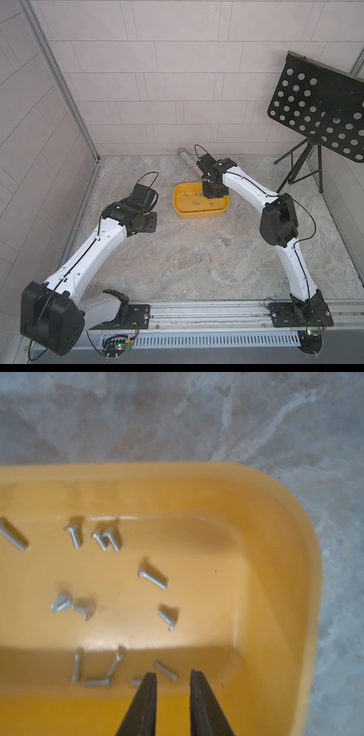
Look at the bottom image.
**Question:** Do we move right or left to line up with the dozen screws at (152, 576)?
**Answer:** left

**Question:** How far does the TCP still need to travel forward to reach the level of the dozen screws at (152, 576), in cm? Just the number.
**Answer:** 7.5

